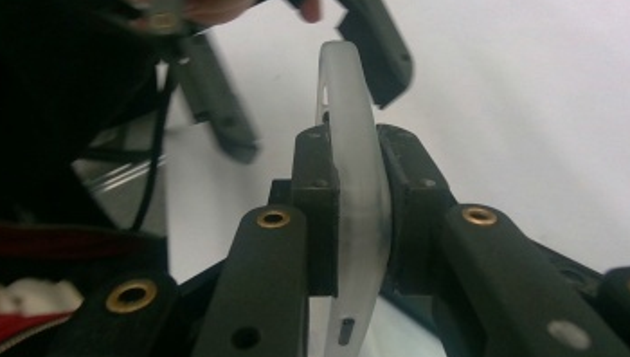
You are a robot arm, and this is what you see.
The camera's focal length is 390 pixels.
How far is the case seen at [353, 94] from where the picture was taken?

111mm.

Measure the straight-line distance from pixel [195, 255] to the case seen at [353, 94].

237mm.

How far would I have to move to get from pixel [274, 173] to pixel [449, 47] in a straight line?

191mm.

